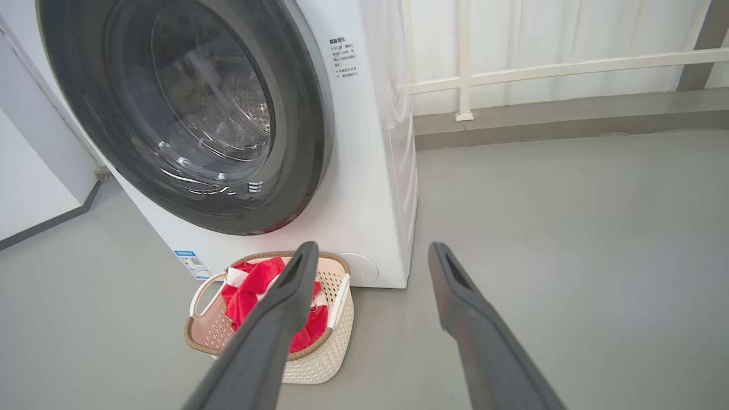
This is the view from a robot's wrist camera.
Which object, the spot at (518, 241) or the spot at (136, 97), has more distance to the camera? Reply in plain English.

Measured from the camera, the farther of the spot at (518, 241) and the spot at (136, 97) is the spot at (518, 241).

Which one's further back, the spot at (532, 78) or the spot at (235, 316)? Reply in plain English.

Between the spot at (532, 78) and the spot at (235, 316), the greater distance from the camera belongs to the spot at (532, 78).

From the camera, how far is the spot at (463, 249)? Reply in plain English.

Along the camera's viewing axis, the spot at (463, 249) is 70.1 cm out.

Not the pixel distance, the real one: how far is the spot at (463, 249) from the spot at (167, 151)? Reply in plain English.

From the spot at (463, 249) to the spot at (167, 151) it is 69.1 cm.

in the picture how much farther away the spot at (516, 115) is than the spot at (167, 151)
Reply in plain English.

Compared with the spot at (167, 151), the spot at (516, 115) is farther from the lens by 62.4 cm.

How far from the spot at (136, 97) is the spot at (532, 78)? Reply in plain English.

The distance of the spot at (532, 78) from the spot at (136, 97) is about 130.1 cm.

